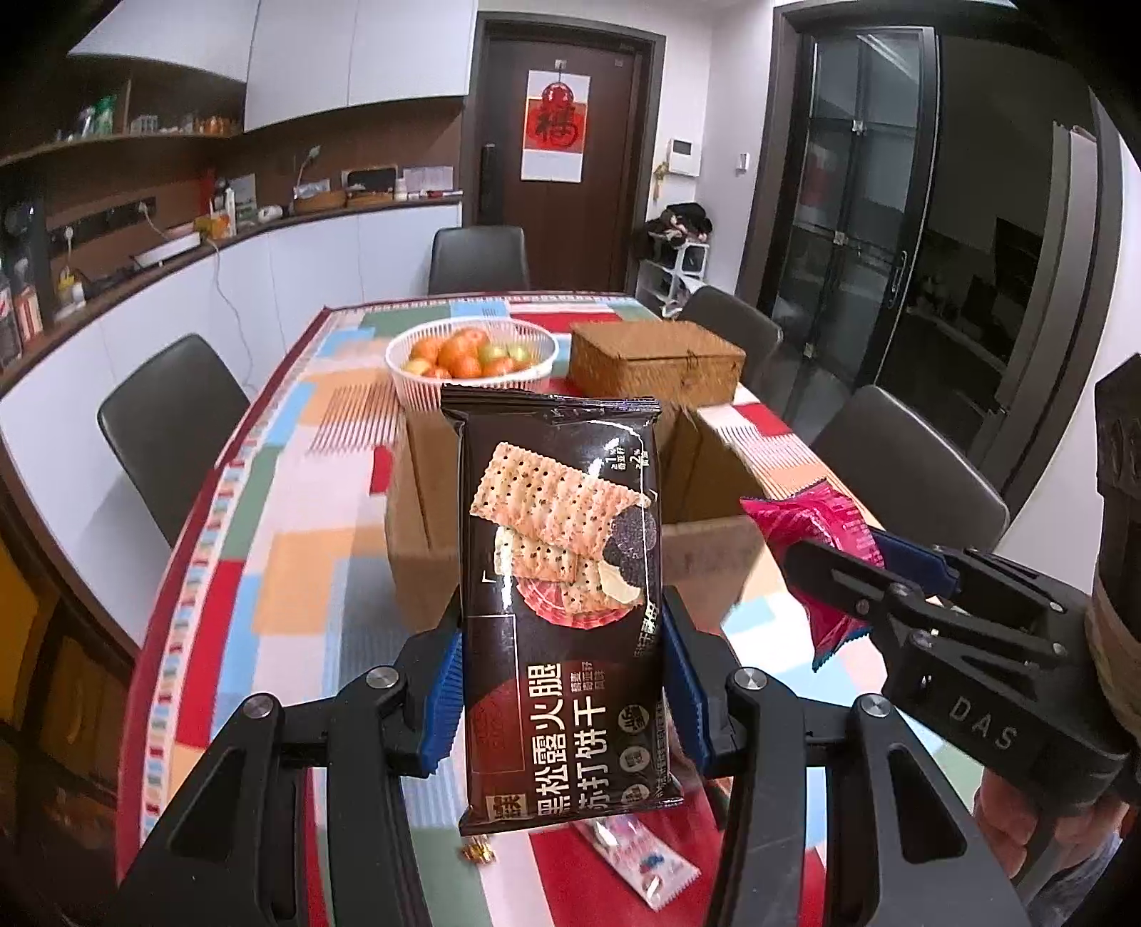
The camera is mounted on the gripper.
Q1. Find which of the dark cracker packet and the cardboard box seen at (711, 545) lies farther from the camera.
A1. the cardboard box

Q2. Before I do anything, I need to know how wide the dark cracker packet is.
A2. 4.8 centimeters

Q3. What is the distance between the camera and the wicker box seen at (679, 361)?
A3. 59.2 centimeters

